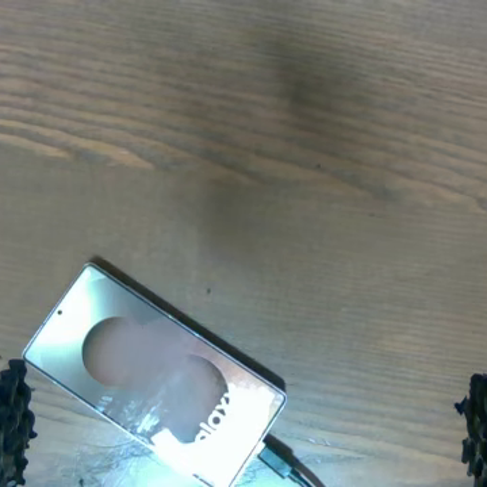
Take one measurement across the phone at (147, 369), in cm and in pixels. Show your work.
Actual size ≈ 16.1 cm
Opposite edges: (57, 303), (256, 448)
Size in the image = √((256 - 57)² + (448 - 303)²) = 246 px
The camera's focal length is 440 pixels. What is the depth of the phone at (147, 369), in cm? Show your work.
Depth = focal length · actual size / size in the image = 440 · 16.1 / 246 = 28.8 cm
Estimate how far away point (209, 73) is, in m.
0.330
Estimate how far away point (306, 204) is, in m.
0.320
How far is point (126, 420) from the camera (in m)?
0.286
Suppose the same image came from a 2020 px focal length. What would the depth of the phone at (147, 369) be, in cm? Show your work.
Depth = focal length · actual size / size in the image = 2020 · 16.1 / 246 = 132.2 cm
